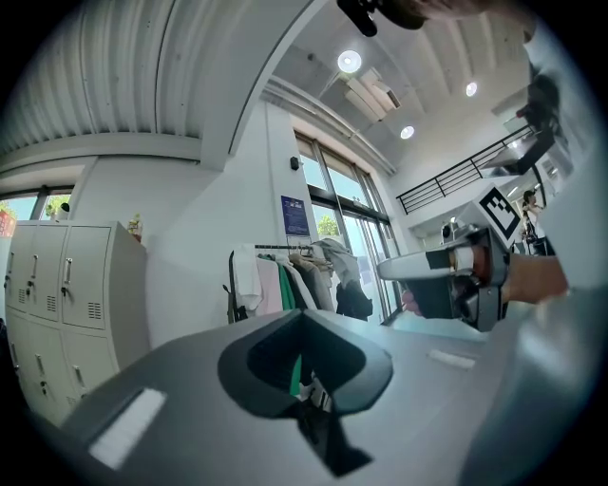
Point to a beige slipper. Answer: not in view
Point to a rack. Answer: [276, 280]
